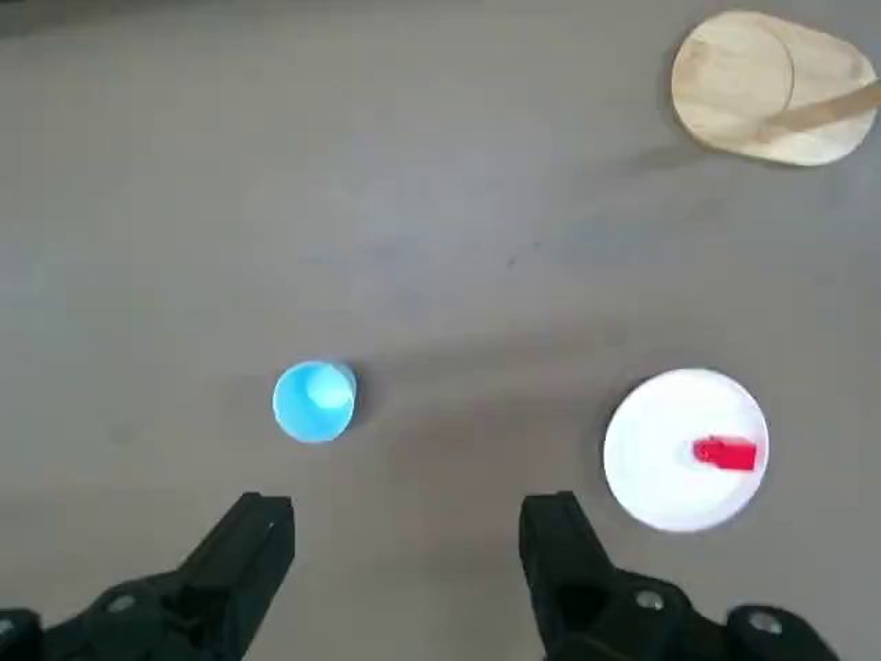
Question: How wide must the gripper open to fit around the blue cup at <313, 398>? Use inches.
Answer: 3.3 inches

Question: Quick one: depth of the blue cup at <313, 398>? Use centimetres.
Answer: 57.6 centimetres

